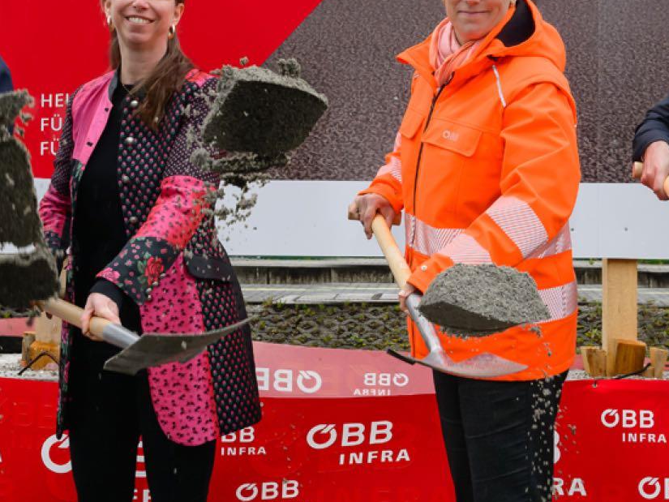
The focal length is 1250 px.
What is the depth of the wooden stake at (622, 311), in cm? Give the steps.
Endpoints: (615, 259), (615, 352)
Actual span ≈ 30.6 cm
Span in pixels = 352 − 259 = 93 px
Distance from the camera = focal length × actual span / span in pixels = 1250 × 30.6 / 93 = 411.3 cm
